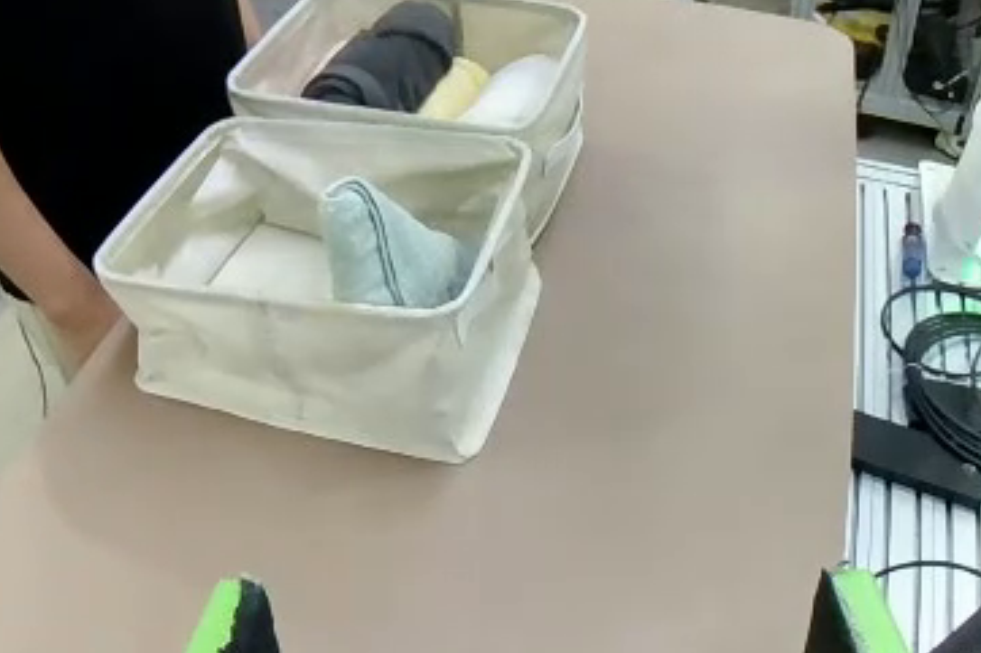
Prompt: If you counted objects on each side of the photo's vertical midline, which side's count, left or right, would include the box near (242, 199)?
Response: left

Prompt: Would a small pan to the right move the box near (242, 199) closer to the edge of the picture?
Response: yes

